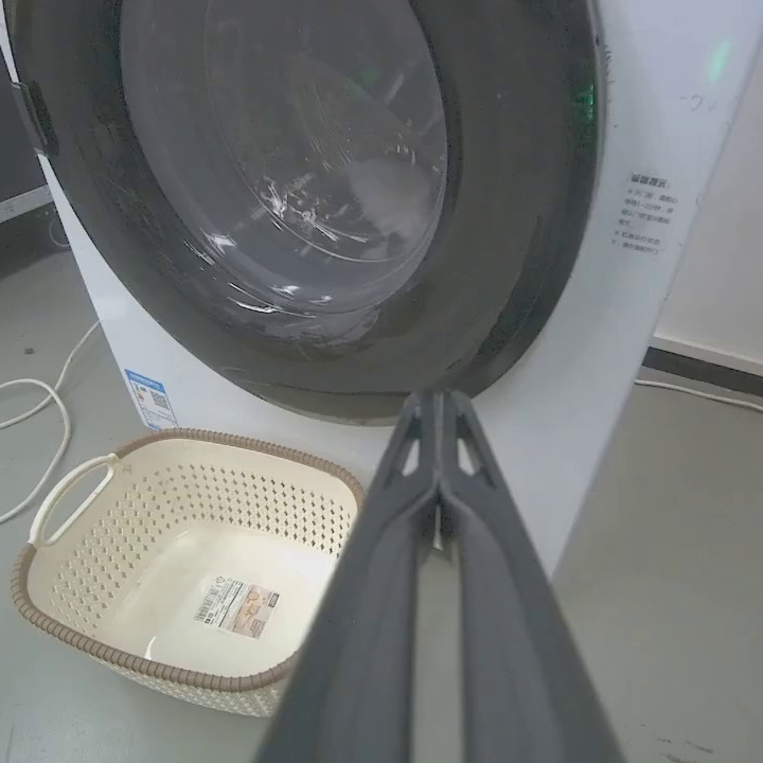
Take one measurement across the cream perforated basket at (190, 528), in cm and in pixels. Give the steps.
Actual span ≈ 25.5 cm
Opposite edges: (128, 676), (229, 436)
Span in pixels = √((229 - 128)² + (676 - 436)²) = 260 px
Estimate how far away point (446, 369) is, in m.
0.390
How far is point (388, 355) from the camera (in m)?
0.412
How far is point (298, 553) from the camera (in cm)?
63.2
